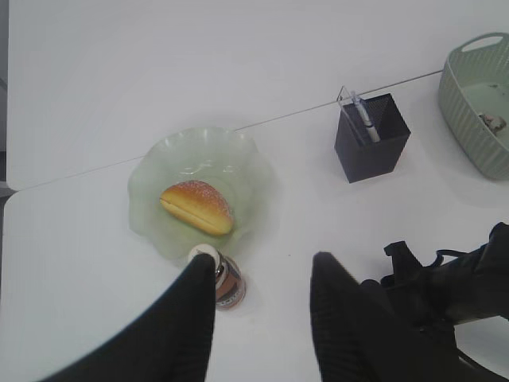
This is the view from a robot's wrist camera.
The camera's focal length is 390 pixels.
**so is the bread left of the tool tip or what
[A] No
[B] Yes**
B

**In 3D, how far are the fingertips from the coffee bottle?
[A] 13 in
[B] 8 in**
A

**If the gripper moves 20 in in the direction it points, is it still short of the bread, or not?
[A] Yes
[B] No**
B

